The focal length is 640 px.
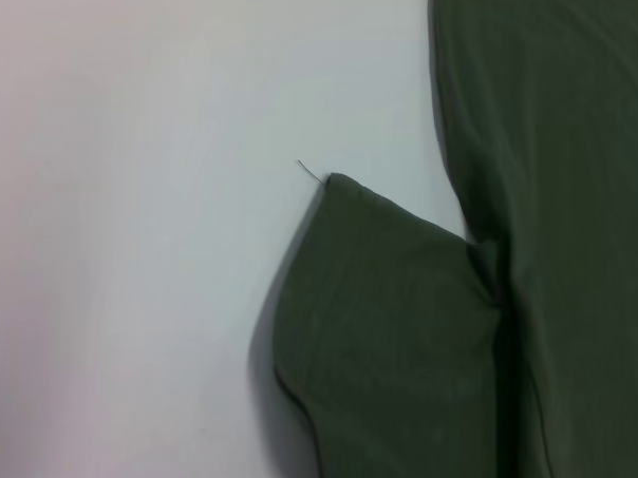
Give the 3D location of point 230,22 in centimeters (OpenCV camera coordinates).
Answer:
(-3.7, -9.1, 27.2)

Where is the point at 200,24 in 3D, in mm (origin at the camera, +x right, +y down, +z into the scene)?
(-48, -87, 262)

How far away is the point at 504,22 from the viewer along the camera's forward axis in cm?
38.5

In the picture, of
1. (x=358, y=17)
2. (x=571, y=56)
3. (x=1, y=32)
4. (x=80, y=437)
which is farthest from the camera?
(x=571, y=56)

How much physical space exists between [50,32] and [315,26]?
0.396 ft

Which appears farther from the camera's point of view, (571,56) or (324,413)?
(571,56)

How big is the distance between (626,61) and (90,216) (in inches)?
15.17

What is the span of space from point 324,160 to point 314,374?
91 millimetres

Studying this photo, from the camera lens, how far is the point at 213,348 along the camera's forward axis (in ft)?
0.66

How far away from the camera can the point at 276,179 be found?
0.24m

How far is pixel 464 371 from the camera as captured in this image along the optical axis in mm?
248

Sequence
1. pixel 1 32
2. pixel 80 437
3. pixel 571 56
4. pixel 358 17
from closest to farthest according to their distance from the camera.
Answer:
pixel 80 437
pixel 1 32
pixel 358 17
pixel 571 56

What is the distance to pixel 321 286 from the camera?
0.763 ft

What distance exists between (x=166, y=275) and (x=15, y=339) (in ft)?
0.16

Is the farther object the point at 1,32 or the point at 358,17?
the point at 358,17

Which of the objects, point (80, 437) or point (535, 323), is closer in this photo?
point (80, 437)

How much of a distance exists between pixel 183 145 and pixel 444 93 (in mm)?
148

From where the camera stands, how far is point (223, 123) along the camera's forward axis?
24.4 cm

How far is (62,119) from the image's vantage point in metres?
0.21

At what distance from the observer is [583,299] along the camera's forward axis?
302 millimetres

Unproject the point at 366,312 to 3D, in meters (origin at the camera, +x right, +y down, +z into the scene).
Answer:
(0.017, 0.027, 0.237)

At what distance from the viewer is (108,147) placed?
21.5 centimetres

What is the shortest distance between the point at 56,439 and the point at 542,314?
7.65 inches
